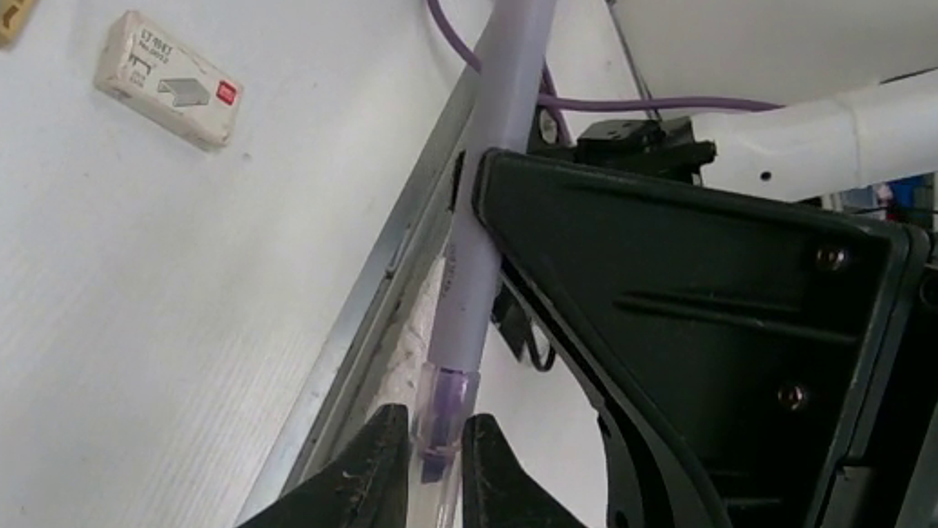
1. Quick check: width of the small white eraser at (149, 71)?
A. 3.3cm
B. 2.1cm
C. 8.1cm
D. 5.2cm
A.
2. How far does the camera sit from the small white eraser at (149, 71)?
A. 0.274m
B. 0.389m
A.
